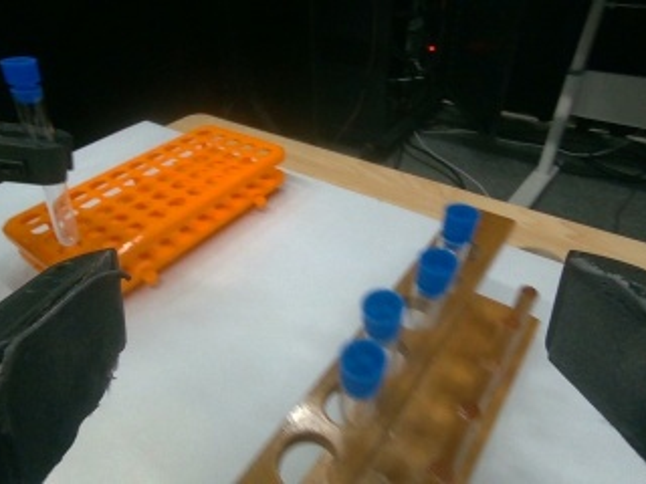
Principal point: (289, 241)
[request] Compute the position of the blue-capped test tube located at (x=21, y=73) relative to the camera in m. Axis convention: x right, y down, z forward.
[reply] -0.136, -0.085, 0.221
